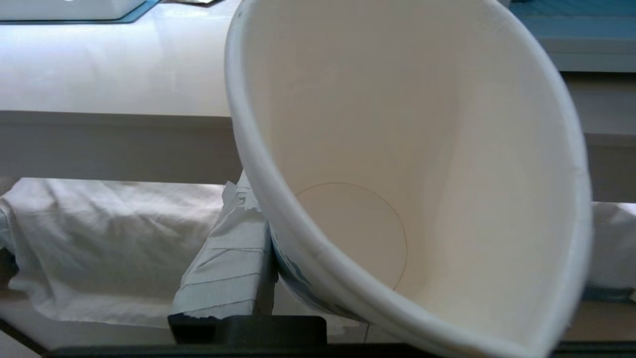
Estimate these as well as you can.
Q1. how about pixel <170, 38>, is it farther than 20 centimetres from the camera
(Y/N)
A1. Y.

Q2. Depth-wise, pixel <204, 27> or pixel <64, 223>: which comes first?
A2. Pixel <204, 27>.

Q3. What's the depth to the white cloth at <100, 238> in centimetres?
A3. 66.6 centimetres.

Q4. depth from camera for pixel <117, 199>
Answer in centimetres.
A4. 66.8 centimetres.

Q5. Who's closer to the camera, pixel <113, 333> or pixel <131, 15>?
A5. Pixel <131, 15>.

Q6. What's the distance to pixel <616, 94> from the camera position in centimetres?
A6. 36.7 centimetres.

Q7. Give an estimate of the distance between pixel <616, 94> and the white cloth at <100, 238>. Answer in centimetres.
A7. 87.7 centimetres.

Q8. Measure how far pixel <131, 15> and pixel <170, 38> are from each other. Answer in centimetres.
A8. 15.2 centimetres.

